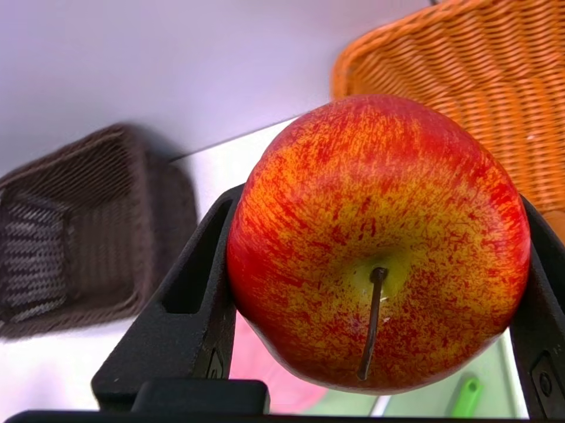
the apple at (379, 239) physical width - 6.7 cm.
